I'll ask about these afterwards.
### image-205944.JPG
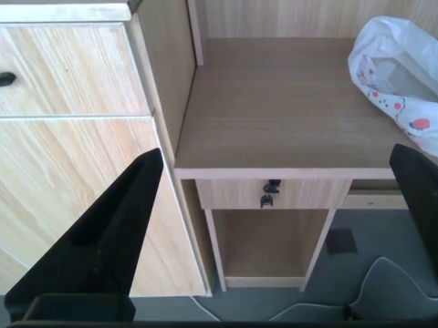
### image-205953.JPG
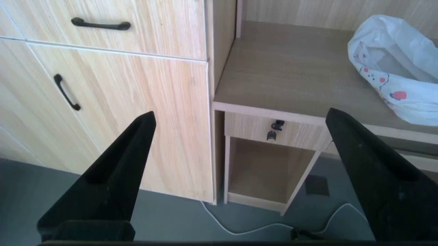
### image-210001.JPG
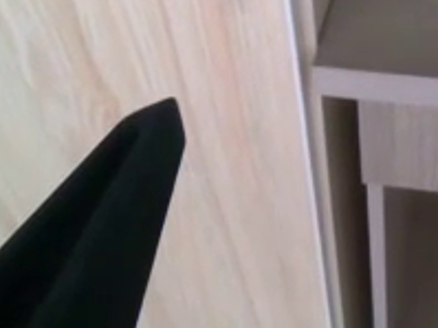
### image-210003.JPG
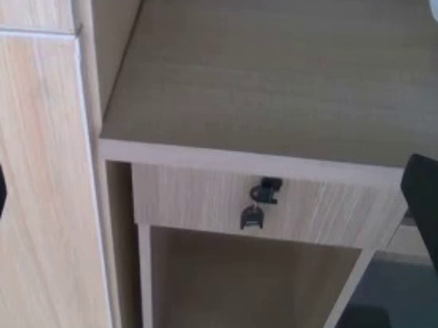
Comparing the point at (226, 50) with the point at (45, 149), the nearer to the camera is the point at (45, 149).
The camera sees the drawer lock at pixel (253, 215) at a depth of fifty-four centimetres.
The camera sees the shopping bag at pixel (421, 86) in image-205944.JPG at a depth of fifty-eight centimetres.
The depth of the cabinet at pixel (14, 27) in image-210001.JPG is fifty-four centimetres.
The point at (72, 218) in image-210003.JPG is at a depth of fifty-seven centimetres.
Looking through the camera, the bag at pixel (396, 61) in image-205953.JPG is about sixty-two centimetres away.
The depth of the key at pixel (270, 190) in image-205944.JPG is fifty-two centimetres.
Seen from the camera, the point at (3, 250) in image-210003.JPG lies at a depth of sixty-two centimetres.
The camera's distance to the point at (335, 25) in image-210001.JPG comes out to fifty-two centimetres.
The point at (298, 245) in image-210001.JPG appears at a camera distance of sixty-six centimetres.
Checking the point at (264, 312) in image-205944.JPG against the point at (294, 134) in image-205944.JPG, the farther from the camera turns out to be the point at (264, 312) in image-205944.JPG.
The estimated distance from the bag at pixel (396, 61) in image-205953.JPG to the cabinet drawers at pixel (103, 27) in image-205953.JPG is seventy-four centimetres.
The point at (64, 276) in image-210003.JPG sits sixty-five centimetres from the camera.
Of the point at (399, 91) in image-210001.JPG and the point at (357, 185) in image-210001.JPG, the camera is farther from the point at (357, 185) in image-210001.JPG.
